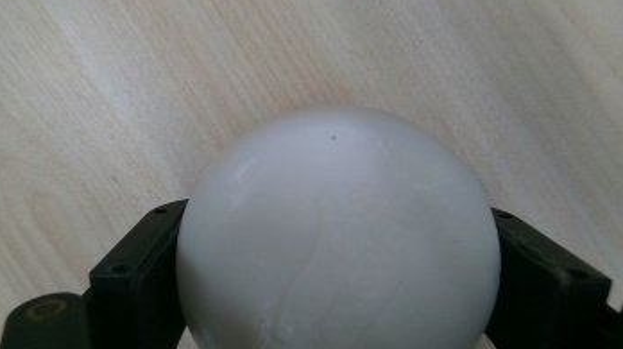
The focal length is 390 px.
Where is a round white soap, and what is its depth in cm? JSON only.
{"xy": [339, 244], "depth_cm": 6.7}
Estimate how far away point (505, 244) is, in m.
0.078
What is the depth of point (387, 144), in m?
0.069
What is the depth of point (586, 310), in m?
0.065
